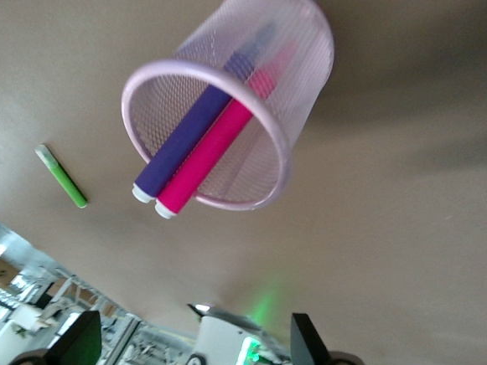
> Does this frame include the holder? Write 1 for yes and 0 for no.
1
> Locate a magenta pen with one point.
x=213, y=155
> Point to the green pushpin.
I can't answer that: there isn't a green pushpin in the photo.
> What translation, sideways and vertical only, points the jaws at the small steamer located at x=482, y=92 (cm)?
I can't see the small steamer here.
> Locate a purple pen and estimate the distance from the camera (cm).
x=185, y=139, 15 cm
